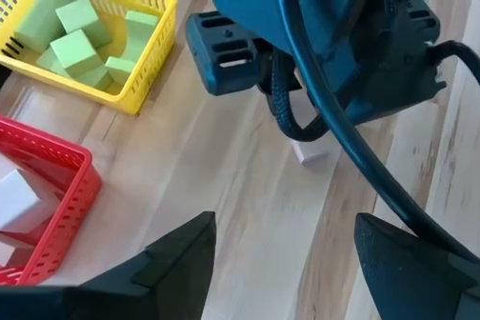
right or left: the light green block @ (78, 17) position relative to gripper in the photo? Left.
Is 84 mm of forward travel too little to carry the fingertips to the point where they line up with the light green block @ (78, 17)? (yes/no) Yes.
